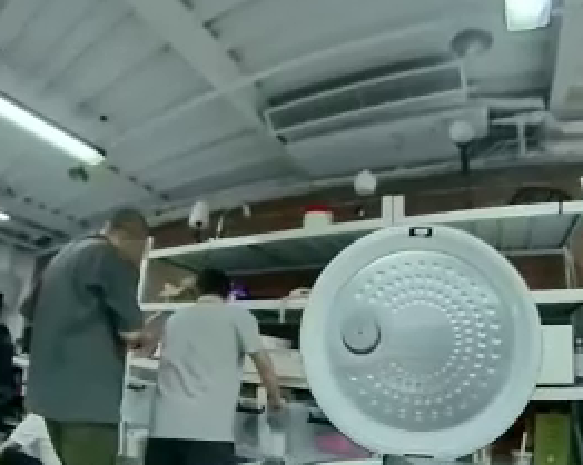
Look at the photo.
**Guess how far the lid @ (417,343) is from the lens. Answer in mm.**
334

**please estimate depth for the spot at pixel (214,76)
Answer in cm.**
200.0

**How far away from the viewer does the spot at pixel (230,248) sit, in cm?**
222.1

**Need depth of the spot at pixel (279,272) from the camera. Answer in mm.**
2643

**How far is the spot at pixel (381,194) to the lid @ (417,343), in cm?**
226.4

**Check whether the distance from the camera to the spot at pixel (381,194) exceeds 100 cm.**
yes

